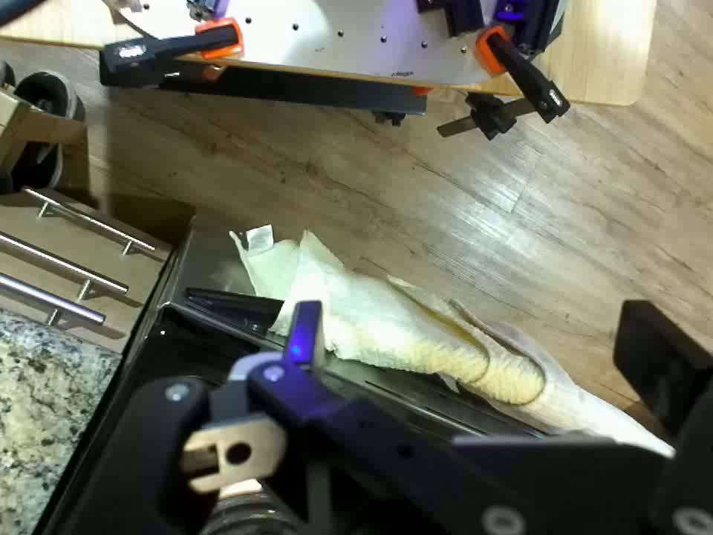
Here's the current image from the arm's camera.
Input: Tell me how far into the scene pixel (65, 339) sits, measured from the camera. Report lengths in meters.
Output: 0.405 meters.
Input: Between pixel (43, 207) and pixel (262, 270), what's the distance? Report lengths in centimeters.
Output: 43.0 centimeters.
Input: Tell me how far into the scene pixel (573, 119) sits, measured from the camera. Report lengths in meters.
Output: 1.501 meters.
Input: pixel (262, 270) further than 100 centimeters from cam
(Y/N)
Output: N.
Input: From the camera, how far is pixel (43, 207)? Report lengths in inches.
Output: 32.3 inches.
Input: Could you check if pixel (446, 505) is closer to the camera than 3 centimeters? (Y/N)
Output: N.
